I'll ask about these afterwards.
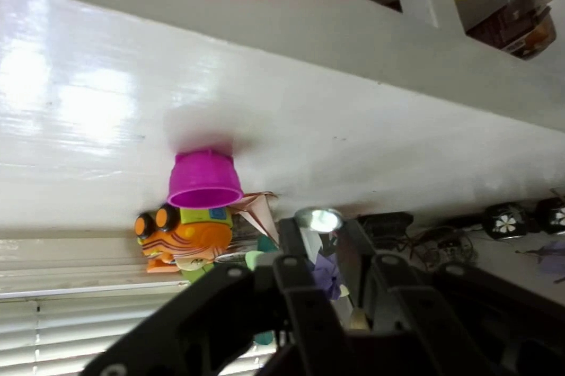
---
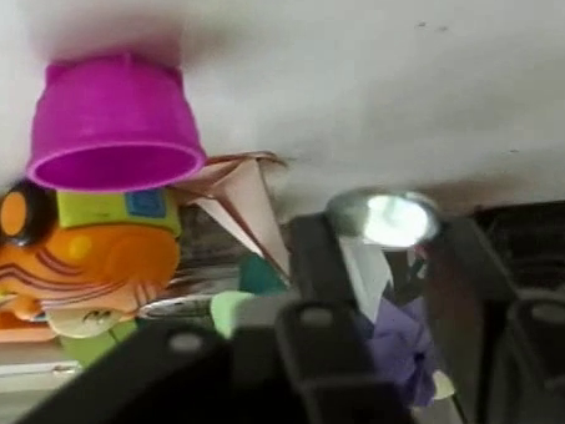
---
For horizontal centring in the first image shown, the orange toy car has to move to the right.
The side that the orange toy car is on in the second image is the left.
